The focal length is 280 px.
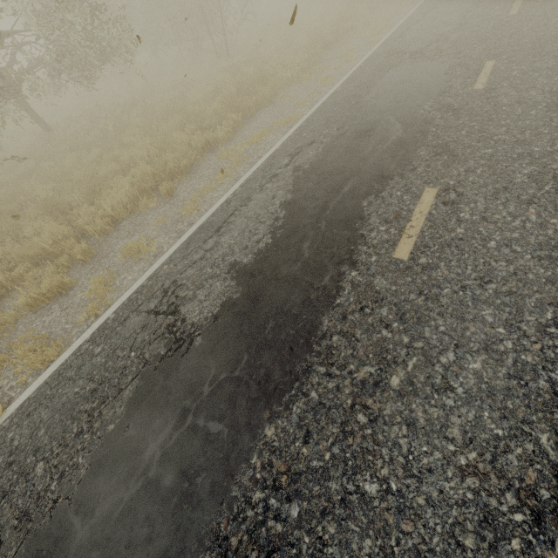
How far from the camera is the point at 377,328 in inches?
117

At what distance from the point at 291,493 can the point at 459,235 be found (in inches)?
133

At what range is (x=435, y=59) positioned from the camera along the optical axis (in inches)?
286

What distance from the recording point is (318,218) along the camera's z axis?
438cm

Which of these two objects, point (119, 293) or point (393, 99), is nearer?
point (119, 293)

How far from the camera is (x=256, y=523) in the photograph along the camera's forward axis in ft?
7.22

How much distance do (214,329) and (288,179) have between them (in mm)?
3342

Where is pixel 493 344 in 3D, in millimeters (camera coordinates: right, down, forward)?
(2016, 617, 2617)

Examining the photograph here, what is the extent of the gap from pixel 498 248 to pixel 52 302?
277 inches

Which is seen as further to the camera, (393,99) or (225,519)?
(393,99)

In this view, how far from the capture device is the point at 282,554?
2055mm

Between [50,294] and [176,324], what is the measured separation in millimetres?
3171

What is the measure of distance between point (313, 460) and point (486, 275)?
265 cm

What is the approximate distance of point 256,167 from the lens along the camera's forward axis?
6.14 metres

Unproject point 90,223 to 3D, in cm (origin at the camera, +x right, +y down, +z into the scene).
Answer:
(-416, -122, 614)

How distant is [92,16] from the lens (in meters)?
9.03

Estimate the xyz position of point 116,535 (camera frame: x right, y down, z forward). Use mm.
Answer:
(-1391, 2197, 2387)

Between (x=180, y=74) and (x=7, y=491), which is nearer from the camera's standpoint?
(x=7, y=491)

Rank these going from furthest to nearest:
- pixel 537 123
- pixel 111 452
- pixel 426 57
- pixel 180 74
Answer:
pixel 180 74 > pixel 426 57 > pixel 537 123 > pixel 111 452

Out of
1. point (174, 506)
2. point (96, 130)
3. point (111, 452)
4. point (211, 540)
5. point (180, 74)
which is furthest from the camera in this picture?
point (180, 74)

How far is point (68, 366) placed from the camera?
3.84 m

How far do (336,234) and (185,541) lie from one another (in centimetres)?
365

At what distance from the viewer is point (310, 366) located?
2896 mm
